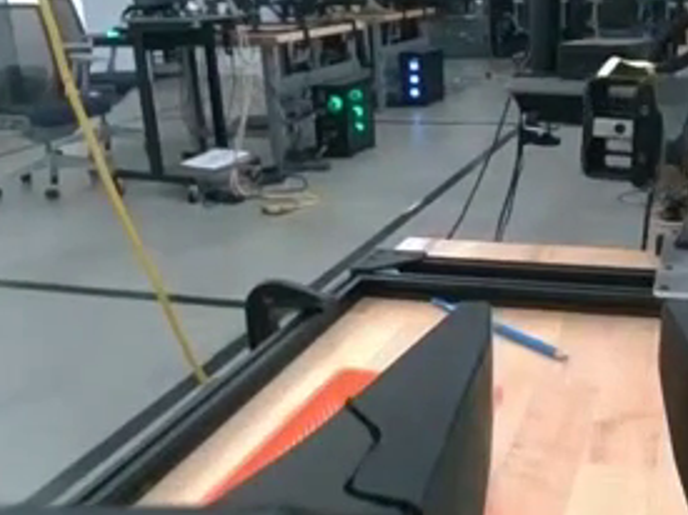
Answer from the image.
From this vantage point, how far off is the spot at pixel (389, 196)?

The spot at pixel (389, 196) sits about 14.7 ft away.

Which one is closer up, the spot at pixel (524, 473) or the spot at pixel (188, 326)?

The spot at pixel (524, 473) is in front.

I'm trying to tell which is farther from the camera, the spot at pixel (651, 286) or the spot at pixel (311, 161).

The spot at pixel (311, 161).

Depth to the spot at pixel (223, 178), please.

The depth is 15.3 ft.

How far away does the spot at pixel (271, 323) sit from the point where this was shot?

Somewhere near 2.5 ft.

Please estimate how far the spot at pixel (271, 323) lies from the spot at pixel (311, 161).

About 15.3 ft apart.

